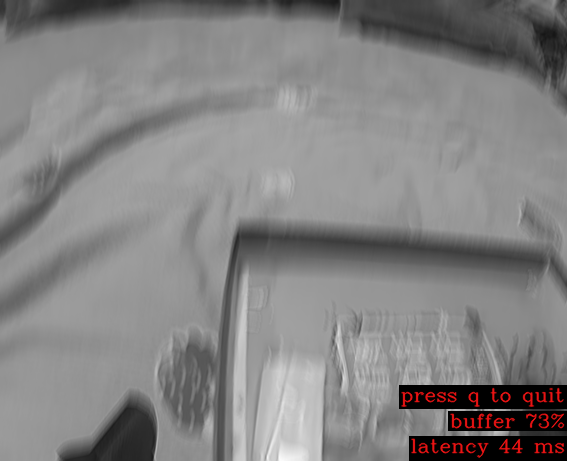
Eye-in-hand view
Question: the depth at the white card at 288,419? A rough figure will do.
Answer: about 246 mm

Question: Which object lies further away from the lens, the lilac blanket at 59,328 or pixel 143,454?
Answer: the lilac blanket at 59,328

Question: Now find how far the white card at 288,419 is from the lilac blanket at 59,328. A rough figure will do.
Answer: about 177 mm

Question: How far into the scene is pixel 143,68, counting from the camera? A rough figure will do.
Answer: about 721 mm

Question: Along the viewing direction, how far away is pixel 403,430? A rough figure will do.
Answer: about 256 mm

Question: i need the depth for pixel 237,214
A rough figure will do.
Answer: about 409 mm

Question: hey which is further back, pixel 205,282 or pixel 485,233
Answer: pixel 485,233

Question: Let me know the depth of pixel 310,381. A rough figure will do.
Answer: about 267 mm

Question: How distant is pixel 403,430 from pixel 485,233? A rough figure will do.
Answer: about 262 mm

